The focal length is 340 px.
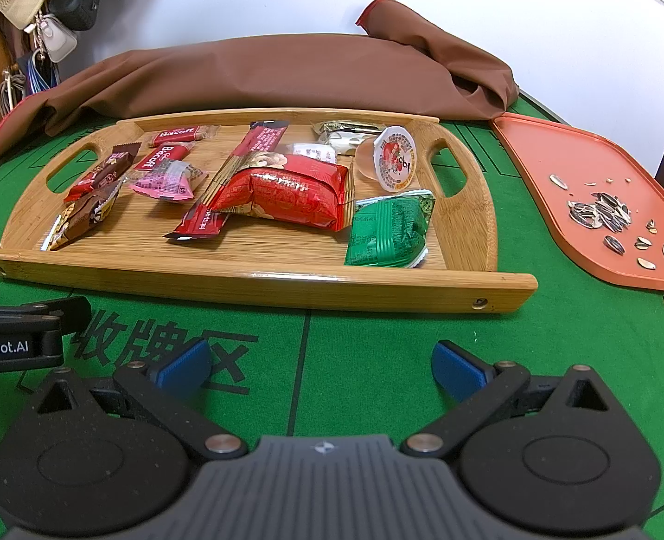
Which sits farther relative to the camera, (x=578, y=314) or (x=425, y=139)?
(x=425, y=139)

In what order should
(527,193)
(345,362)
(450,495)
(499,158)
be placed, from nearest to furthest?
(450,495) < (345,362) < (527,193) < (499,158)

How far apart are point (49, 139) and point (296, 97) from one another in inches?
16.78

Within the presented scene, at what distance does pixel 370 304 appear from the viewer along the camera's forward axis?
0.168 metres

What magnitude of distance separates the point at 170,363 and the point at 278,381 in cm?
6.3

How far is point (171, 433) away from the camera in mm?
59

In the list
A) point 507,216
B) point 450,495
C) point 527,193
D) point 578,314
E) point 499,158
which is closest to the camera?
point 450,495

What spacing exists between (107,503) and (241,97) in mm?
450

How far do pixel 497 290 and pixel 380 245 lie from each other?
64 millimetres

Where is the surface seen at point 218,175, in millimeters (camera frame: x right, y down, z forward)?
(-78, -65, 222)

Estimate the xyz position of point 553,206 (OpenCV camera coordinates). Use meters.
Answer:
(0.201, -0.055, 0.263)

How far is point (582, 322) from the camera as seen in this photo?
0.569 ft

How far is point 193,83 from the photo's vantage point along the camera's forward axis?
394 mm

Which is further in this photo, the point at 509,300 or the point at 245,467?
the point at 509,300

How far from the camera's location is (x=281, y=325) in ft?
0.561

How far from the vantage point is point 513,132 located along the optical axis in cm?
39.5

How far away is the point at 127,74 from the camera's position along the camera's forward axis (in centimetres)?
38.5

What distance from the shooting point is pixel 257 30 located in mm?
771

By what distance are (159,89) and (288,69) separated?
0.188 metres

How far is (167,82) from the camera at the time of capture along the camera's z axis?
0.396 metres

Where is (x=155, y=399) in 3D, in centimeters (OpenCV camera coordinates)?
(-4.0, 3.0, 6.9)

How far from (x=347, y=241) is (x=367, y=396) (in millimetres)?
93

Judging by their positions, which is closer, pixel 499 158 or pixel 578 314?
pixel 578 314
